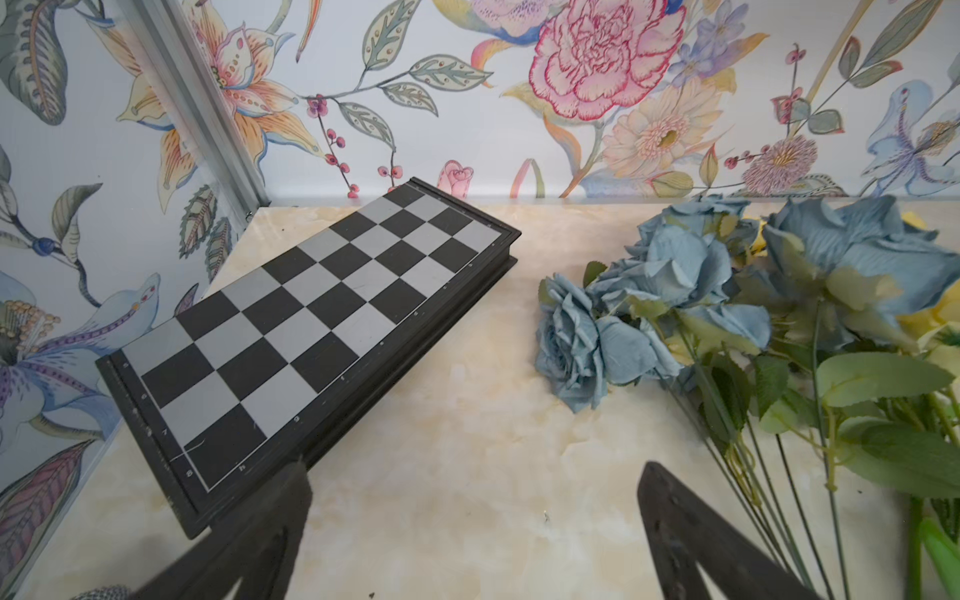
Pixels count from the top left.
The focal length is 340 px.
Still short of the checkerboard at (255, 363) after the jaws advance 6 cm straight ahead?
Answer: yes
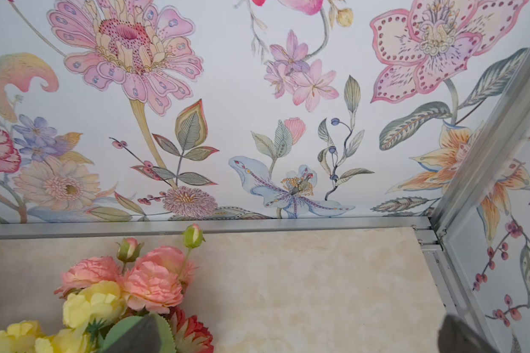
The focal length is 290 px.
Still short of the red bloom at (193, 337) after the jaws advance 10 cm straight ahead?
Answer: yes
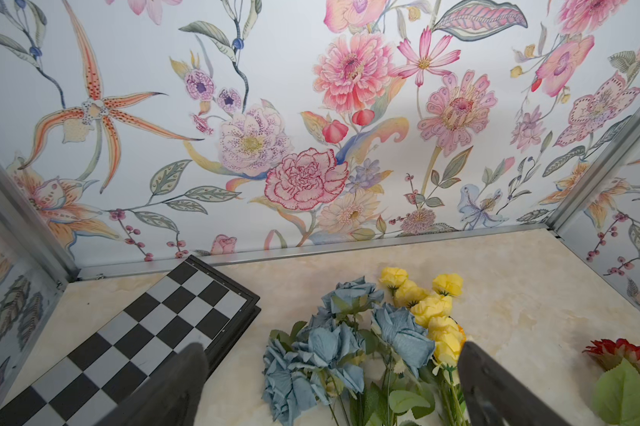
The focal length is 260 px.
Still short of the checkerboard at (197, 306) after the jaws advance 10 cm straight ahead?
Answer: yes
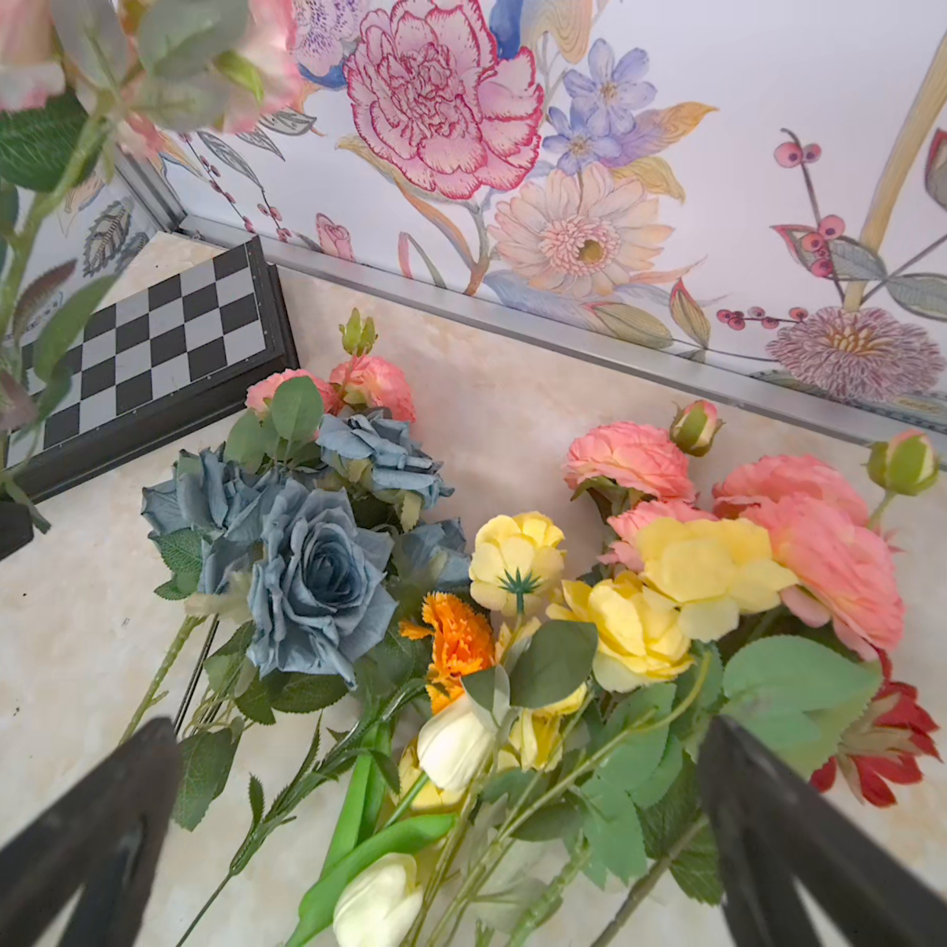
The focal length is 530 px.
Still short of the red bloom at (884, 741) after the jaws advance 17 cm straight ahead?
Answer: no
